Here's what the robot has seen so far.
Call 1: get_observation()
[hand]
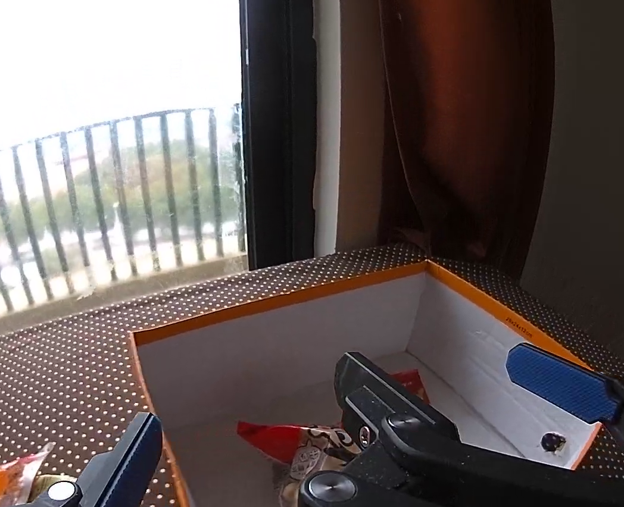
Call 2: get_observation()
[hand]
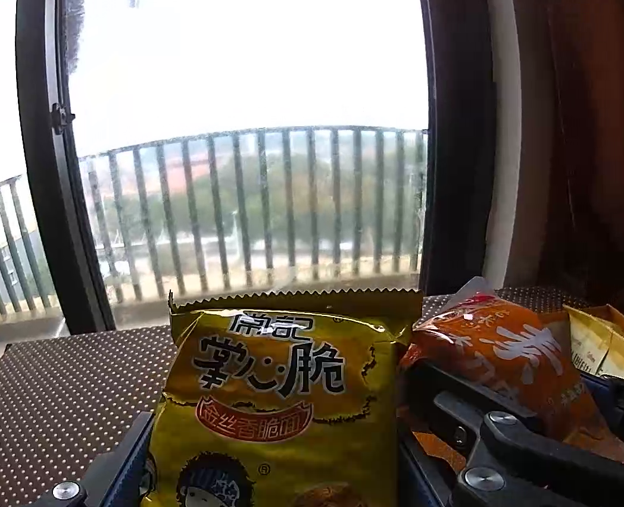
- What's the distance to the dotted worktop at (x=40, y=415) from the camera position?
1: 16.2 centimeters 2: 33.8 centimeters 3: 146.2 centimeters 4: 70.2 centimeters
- 2
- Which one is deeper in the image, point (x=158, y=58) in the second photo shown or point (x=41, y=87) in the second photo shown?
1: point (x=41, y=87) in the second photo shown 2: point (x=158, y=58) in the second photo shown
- 2
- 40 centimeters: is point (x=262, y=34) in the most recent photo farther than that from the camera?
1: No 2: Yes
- 2
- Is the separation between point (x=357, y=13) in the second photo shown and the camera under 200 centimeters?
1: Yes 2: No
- 1
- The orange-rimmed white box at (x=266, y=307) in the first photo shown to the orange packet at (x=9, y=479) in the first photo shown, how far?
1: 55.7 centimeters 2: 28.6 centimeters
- 2
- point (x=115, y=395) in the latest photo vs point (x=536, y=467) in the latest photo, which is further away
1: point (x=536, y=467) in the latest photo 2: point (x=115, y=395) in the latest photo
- 2
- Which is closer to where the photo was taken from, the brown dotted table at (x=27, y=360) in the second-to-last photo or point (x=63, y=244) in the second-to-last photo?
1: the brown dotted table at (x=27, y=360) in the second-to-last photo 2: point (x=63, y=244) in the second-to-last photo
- 1
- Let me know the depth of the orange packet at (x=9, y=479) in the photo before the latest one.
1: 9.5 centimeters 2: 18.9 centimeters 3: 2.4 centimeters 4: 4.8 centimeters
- 2
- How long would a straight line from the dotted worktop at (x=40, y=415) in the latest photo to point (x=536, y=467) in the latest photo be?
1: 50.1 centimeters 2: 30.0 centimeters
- 1
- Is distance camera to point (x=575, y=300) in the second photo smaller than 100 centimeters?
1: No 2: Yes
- 2
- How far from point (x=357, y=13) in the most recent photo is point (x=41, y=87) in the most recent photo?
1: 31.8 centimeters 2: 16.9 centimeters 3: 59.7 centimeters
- 3
